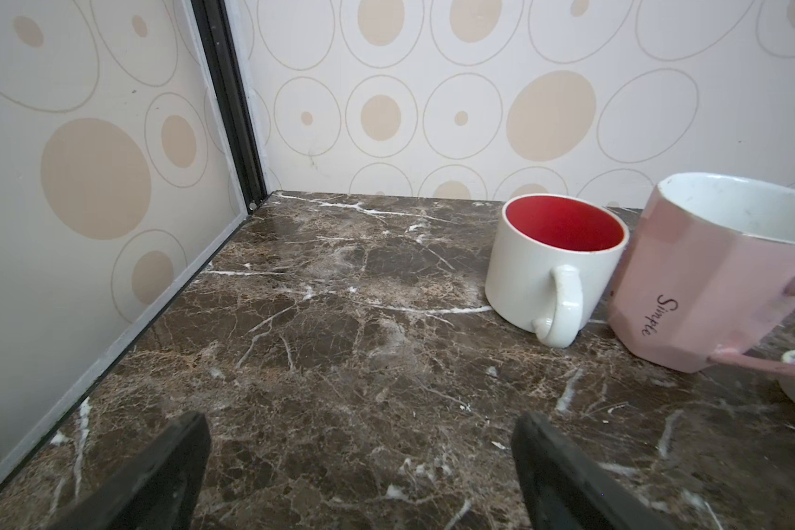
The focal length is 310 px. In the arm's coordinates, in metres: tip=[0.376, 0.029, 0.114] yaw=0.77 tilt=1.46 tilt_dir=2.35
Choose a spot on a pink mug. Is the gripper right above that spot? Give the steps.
Pink mug: pixel (713, 273)
Where the gripper would land: below the picture
Gap right in the picture ≈ 0.189 m
Gap up in the picture ≈ 0.081 m
Picture right, in the arm's axes = (cos(yaw), sin(yaw)) = (cos(0.77), sin(0.77)) = (0.718, 0.696)
Picture up, in the arm's axes = (-sin(yaw), cos(yaw)) = (-0.696, 0.718)
Move = gap right × picture right + gap up × picture up = 0.189 × (0.718, 0.696) + 0.081 × (-0.696, 0.718) = (0.079, 0.190) m
Goal = tip + move = (0.376, 0.029) + (0.079, 0.190) = (0.455, 0.219) m
Length of the move = √(0.079² + 0.190²) = 0.206 m
Lined up (within 0.02 m)? 0.206 ≥ 0.02, so no
